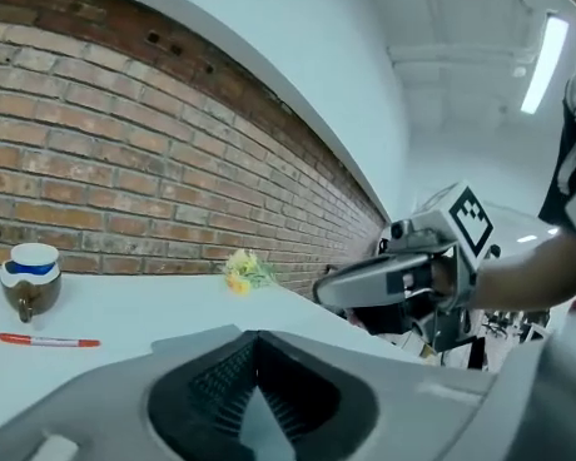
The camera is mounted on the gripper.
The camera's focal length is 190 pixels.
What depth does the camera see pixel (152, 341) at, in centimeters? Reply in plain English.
In camera coordinates, pixel (152, 341) has a depth of 20.6 centimeters.
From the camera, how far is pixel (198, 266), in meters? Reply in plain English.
From the lens, pixel (198, 266) is about 0.606 meters away.
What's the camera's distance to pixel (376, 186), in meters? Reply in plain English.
Pixel (376, 186) is at a depth of 1.558 meters.
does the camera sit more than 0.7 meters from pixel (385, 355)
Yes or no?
No.
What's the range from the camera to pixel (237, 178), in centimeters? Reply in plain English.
Pixel (237, 178) lies at roughly 65.3 centimeters from the camera.
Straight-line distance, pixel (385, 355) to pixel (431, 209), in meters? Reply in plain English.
The distance of pixel (385, 355) from pixel (431, 209) is about 0.379 meters.
